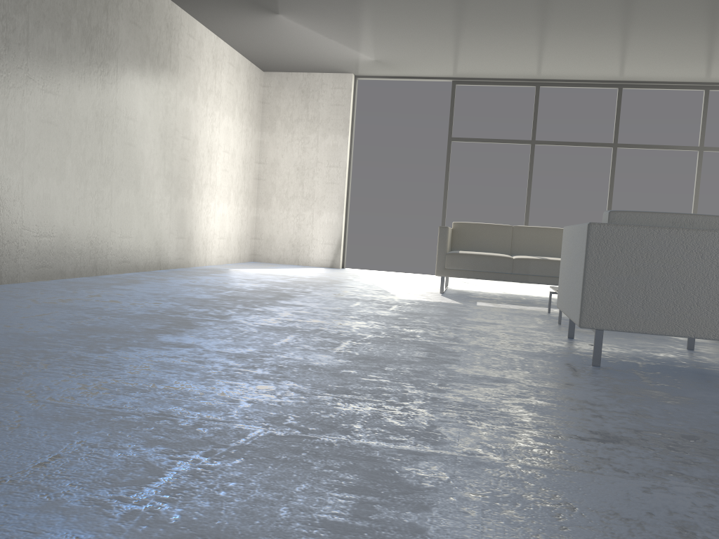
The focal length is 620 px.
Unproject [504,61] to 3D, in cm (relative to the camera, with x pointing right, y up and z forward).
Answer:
(162, 232, 695)

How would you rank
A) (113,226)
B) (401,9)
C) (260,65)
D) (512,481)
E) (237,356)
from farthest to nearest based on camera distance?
(260,65)
(401,9)
(113,226)
(237,356)
(512,481)

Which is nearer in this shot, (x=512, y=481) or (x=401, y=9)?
(x=512, y=481)

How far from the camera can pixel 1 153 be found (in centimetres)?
389

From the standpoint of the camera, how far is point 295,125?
810cm

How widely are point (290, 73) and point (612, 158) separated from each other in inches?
164

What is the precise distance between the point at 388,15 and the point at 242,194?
3029mm

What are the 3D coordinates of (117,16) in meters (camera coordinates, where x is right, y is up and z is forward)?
(-1.92, 2.01, 4.95)

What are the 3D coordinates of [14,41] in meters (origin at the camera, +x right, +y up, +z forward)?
(-2.17, 1.44, 3.92)

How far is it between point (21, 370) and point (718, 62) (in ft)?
23.1

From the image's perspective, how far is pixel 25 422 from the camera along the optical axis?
144 cm

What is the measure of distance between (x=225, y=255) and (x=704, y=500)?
6.59 m

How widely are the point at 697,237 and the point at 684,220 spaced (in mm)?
100

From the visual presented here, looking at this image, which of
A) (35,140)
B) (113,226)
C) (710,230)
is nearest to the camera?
(710,230)

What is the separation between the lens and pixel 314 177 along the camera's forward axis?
809 cm

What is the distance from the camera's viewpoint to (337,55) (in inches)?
283

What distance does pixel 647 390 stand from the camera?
2.20 meters

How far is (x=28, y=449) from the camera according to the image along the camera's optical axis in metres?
1.27

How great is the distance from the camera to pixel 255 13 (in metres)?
5.94

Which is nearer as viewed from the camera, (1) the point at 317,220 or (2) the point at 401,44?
(2) the point at 401,44

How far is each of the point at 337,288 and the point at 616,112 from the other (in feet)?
14.6

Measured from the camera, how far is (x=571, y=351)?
2902 millimetres

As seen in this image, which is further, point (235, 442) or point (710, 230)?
point (710, 230)
